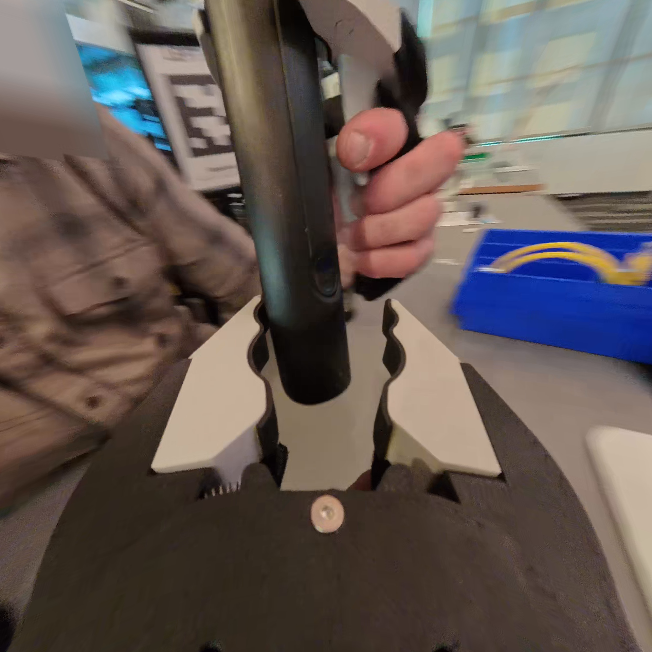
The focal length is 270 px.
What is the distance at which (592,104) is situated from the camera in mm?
3368

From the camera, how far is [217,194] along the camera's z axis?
713mm

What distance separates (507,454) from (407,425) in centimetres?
2.3

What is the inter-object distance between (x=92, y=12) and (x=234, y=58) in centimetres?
609.8

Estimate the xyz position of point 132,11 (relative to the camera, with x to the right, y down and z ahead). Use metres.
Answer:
(-2.730, -4.445, 3.861)

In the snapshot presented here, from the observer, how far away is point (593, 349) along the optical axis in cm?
35.1

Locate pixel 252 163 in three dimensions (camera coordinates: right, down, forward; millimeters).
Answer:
(-25, -54, 91)

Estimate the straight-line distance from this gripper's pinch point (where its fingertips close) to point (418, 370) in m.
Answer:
0.08

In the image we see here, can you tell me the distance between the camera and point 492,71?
3561mm

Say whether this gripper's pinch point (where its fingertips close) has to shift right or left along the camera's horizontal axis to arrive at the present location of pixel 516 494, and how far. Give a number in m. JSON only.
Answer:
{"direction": "right", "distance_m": 0.039}

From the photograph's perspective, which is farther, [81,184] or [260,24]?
[81,184]

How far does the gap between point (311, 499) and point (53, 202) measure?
1.181 ft

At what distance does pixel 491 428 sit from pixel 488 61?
5.29 meters

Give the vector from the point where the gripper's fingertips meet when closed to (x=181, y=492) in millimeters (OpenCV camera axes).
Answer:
(-30, 49, -97)

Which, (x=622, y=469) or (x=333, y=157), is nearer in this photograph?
(x=333, y=157)

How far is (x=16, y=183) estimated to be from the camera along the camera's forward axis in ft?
0.78

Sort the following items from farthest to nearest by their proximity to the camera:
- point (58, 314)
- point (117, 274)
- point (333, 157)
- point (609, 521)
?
point (117, 274) > point (58, 314) > point (609, 521) > point (333, 157)

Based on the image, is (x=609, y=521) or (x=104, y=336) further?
(x=104, y=336)

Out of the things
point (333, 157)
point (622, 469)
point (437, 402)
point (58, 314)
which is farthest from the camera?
point (58, 314)

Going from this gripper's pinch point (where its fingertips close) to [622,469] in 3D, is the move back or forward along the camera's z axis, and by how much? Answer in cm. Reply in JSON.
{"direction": "forward", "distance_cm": 8.1}

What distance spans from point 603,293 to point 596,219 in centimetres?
391.7

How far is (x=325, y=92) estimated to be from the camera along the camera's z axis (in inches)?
7.91

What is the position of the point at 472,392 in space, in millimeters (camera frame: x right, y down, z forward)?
(43, 19, 80)

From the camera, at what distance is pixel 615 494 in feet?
0.72

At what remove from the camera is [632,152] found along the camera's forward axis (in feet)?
11.11

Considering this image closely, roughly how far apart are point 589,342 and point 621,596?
0.894ft

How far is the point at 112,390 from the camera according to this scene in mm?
293
